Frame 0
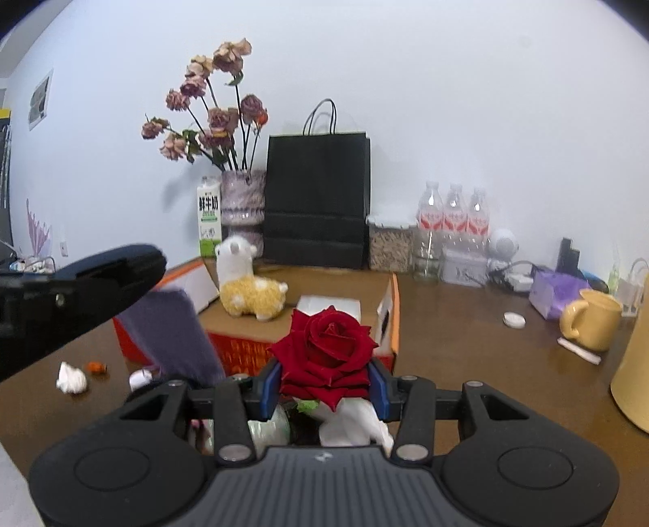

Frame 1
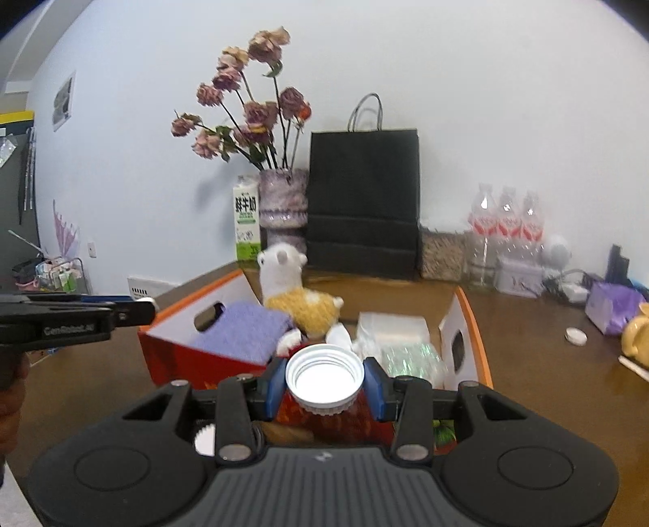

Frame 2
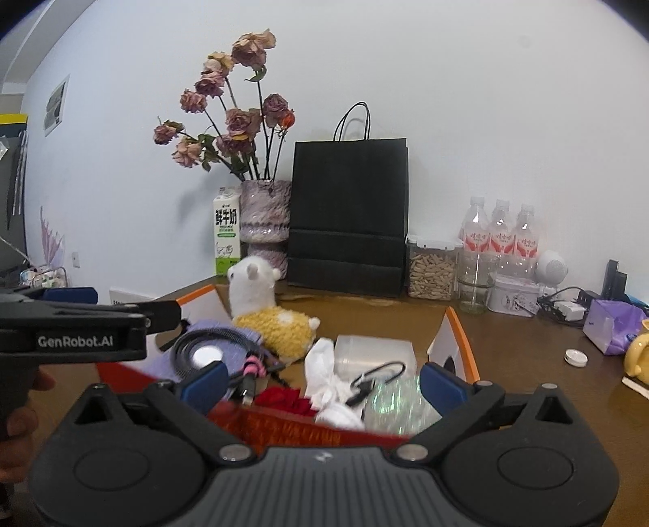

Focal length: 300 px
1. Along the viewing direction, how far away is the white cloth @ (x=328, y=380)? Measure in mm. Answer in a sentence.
The white cloth @ (x=328, y=380) lies at roughly 260 millimetres from the camera.
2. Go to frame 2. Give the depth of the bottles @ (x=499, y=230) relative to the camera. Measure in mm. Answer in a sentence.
Measured from the camera, the bottles @ (x=499, y=230) is 580 millimetres away.
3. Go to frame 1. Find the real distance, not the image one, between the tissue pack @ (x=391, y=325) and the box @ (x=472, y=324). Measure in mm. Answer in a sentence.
The real-world distance between the tissue pack @ (x=391, y=325) and the box @ (x=472, y=324) is approximately 99 millimetres.
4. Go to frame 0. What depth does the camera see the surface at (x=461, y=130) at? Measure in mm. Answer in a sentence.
Relative to the camera, the surface at (x=461, y=130) sits at a depth of 638 millimetres.
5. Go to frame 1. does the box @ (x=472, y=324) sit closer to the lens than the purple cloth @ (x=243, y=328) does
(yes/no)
Yes.
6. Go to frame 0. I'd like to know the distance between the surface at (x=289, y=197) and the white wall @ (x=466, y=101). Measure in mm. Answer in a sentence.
Going straight from the surface at (x=289, y=197) to the white wall @ (x=466, y=101) covers 537 millimetres.
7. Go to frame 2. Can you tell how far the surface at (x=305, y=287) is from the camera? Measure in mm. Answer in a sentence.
Relative to the camera, the surface at (x=305, y=287) sits at a depth of 681 millimetres.
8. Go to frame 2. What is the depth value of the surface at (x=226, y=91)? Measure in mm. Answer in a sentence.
The camera sees the surface at (x=226, y=91) at a depth of 718 millimetres.
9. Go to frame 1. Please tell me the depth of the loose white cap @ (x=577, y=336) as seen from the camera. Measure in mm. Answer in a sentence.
The estimated depth of the loose white cap @ (x=577, y=336) from the camera is 353 millimetres.
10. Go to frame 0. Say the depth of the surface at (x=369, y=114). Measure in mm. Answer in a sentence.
The camera sees the surface at (x=369, y=114) at a depth of 688 millimetres.
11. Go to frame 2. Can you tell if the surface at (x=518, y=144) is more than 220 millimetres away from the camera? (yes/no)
Yes.
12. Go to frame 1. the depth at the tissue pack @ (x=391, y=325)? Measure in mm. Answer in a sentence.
Measured from the camera, the tissue pack @ (x=391, y=325) is 347 millimetres away.
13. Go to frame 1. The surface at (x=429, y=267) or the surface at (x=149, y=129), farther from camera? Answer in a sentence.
Given the surface at (x=429, y=267) and the surface at (x=149, y=129), the farther one from the lens is the surface at (x=149, y=129).
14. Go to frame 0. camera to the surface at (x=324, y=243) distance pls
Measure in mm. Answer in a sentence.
The surface at (x=324, y=243) lies at roughly 718 millimetres from the camera.
